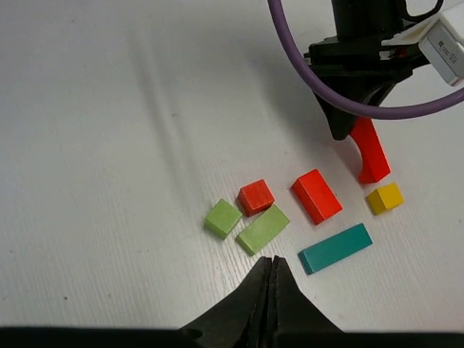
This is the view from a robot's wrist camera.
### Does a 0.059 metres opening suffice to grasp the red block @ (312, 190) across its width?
yes

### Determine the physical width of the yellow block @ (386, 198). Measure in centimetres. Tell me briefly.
Width-wise, the yellow block @ (386, 198) comes in at 3.4 centimetres.

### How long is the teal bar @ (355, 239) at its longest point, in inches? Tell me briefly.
The estimated length of the teal bar @ (355, 239) is 3.1 inches.

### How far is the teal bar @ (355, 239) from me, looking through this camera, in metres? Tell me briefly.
The z-distance from the camera to the teal bar @ (355, 239) is 0.386 metres.

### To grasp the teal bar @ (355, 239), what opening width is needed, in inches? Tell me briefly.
The real width of the teal bar @ (355, 239) is roughly 1.0 inches.

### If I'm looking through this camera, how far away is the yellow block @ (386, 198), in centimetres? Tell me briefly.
Relative to the camera, the yellow block @ (386, 198) sits at a depth of 39.4 centimetres.

